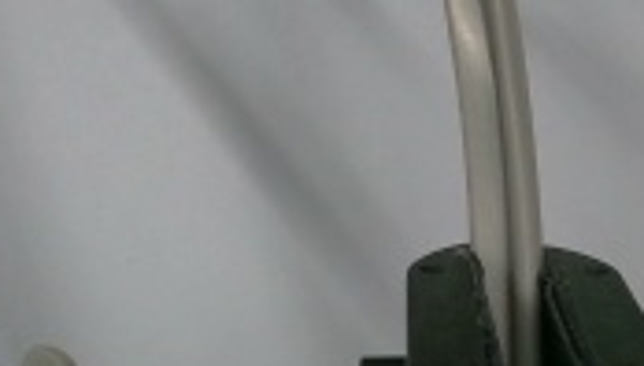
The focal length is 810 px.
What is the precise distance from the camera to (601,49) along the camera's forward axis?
0.20 meters

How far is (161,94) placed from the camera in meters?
0.21

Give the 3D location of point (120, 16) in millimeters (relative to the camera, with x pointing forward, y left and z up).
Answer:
(223, 51, 43)

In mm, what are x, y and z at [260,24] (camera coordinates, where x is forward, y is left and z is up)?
(217, 15, 41)

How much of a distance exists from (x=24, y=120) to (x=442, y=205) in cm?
10.5

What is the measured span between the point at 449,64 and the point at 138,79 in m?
0.08

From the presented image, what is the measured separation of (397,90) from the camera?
0.20 meters

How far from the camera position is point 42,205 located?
200mm

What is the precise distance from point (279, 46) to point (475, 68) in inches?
5.01

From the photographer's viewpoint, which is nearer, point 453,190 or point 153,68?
point 453,190

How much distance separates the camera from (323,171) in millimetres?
196

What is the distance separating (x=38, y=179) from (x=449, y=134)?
0.324ft

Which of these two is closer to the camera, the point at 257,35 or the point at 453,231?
the point at 453,231

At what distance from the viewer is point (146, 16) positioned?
22.2cm

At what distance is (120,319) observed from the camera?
184mm

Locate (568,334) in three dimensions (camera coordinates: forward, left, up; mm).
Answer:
(79, -25, -15)

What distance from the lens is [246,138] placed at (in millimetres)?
202

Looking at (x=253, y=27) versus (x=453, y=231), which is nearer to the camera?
(x=453, y=231)

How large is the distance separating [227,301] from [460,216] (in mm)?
57

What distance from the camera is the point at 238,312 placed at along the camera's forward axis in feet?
0.60

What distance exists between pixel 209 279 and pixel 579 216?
0.09 metres
